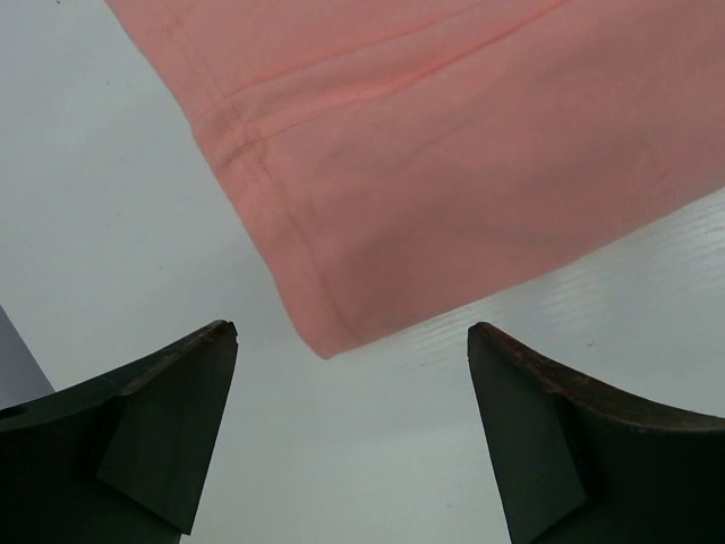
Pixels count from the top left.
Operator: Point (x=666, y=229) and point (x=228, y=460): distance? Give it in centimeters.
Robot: roughly 28.0 cm
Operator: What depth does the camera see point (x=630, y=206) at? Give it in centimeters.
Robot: roughly 17.3 cm
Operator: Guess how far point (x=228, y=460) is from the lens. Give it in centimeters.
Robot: roughly 29.3 cm
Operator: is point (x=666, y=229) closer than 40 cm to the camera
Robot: yes
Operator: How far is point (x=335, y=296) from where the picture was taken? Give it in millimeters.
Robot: roughly 227 mm
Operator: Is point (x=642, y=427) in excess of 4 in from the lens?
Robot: no
